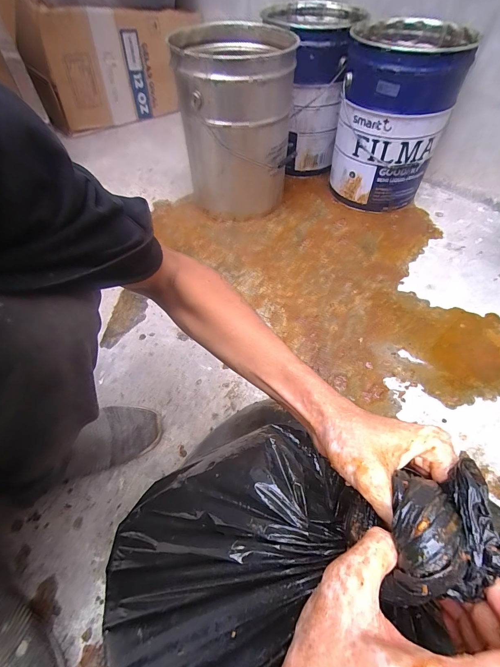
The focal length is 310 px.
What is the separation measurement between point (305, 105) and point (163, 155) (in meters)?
0.513

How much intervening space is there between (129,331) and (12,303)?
0.507 meters

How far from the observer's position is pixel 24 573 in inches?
16.68

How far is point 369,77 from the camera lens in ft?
2.322

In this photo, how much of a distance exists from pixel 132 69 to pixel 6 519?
145.5 cm

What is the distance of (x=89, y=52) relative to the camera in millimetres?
1103

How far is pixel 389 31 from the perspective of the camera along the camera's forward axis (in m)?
0.775

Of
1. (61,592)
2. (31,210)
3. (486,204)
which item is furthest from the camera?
(486,204)

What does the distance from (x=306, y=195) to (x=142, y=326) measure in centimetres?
66.5

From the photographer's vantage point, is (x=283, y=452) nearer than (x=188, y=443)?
Yes

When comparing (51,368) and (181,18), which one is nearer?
(51,368)

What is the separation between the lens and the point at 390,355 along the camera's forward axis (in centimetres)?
62.1

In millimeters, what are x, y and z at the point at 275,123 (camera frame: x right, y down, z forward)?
(61, -492, 749)

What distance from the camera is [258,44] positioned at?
2.510 ft

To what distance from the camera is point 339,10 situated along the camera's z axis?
2.766ft

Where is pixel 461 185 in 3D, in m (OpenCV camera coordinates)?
(0.623, -0.432, 0.902)

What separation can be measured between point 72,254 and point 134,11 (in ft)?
4.420

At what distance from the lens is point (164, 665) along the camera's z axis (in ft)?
0.757

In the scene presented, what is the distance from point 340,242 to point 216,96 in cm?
43.7

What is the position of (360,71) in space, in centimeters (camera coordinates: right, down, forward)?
(25.7, -60.0, 73.0)

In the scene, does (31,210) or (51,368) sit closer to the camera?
(31,210)

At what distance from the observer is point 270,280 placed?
2.520 feet

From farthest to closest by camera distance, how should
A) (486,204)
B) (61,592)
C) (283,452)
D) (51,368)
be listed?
(486,204) → (61,592) → (283,452) → (51,368)
